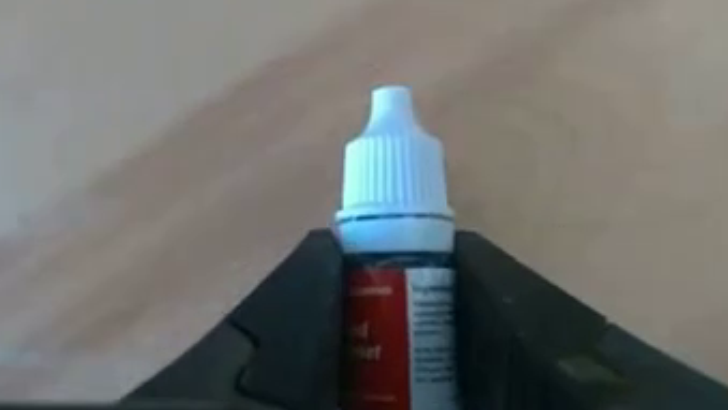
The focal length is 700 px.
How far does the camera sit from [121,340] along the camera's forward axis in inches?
4.57

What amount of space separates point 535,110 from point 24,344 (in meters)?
0.094

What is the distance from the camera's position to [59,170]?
11.9cm

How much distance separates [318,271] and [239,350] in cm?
2.4

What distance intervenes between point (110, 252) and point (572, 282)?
0.249 ft

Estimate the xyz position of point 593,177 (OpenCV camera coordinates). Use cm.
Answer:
(3.7, -0.5, 11.5)

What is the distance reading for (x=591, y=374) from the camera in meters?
0.067

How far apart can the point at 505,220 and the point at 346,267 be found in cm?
3.1

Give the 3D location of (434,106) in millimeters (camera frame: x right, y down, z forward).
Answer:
(12, -17, 117)

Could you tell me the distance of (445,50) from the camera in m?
0.118

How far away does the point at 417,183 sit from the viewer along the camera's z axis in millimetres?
98

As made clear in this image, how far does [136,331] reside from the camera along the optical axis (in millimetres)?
116

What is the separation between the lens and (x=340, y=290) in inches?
3.78

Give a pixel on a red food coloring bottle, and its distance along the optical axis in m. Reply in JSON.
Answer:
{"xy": [394, 297], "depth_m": 0.094}

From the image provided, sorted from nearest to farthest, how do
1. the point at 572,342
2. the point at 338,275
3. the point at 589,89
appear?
the point at 572,342, the point at 338,275, the point at 589,89

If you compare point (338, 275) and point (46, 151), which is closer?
point (338, 275)

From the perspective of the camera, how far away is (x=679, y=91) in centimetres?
11.6
